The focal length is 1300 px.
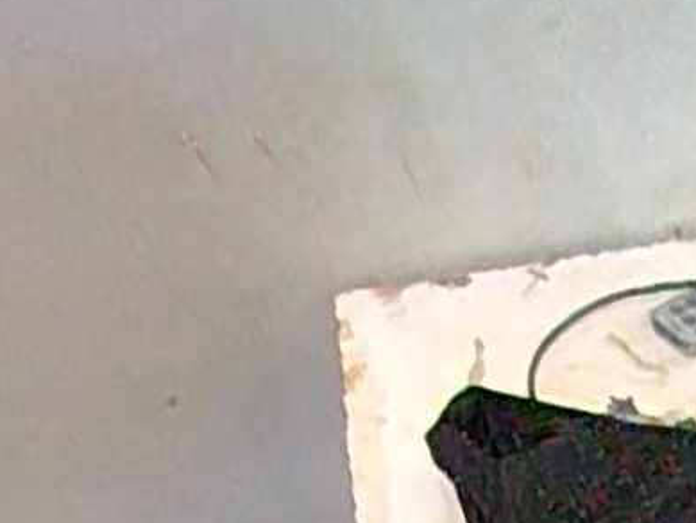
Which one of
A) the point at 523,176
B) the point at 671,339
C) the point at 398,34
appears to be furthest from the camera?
the point at 523,176

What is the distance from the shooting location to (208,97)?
562mm

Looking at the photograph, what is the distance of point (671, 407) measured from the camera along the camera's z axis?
57.3 centimetres

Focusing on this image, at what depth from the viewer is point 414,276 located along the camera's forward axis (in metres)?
0.702

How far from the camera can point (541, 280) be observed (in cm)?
65.1

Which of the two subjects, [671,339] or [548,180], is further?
[548,180]

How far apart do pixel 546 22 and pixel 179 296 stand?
0.759ft

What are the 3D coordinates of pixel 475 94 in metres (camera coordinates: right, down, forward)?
(0.059, -0.078, 0.606)

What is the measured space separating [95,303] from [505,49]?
0.237 m

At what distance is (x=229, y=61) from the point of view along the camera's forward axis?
1.728 ft

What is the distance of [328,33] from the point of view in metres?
0.524

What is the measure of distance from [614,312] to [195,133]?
0.213 metres

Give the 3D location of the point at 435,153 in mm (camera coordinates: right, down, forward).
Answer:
(43, -53, 637)

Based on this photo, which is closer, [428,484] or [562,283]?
[428,484]

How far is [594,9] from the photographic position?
23.06 inches

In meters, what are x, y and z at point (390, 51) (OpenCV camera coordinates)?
(0.019, -0.088, 0.553)

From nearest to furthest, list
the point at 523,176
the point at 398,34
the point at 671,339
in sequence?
the point at 398,34 → the point at 671,339 → the point at 523,176

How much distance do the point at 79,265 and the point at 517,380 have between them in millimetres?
212

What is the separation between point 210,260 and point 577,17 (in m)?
0.216

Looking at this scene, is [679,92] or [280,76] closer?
[280,76]

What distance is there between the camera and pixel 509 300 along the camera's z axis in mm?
648

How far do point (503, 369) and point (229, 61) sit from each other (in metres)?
0.195

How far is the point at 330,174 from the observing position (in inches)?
24.95
